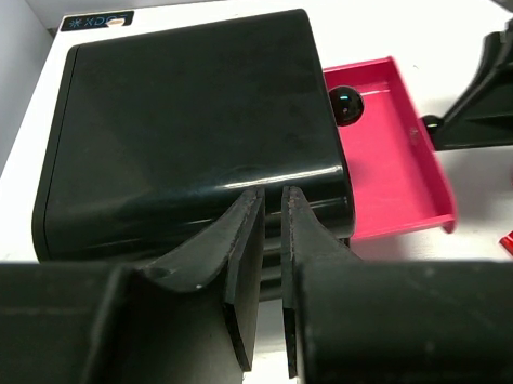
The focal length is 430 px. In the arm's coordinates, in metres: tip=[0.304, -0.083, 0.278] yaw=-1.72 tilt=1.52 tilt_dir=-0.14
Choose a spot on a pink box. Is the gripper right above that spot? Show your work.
Pink box: pixel (383, 156)
Spot straight below the gripper: (296, 352)
Offset right in the picture ≈ 0.082 m
Offset up in the picture ≈ 0.150 m
Picture right, in the arm's axes = (cos(yaw), sin(yaw)) = (cos(-1.72), sin(-1.72)) = (-0.149, -0.989)
Picture up, in the arm's axes = (-sin(yaw), cos(yaw)) = (0.989, -0.149)
Move = offset right · picture right + offset up · picture up = 0.082 · (-0.149, -0.989) + 0.150 · (0.989, -0.149) = (0.136, -0.103) m
Target = tip + move = (0.304, -0.083) + (0.136, -0.103) = (0.440, -0.186) m
Length of the move = √(0.136² + (-0.103)²) = 0.171 m
Lined up (within 0.02 m)? 0.171 ≥ 0.02, so no
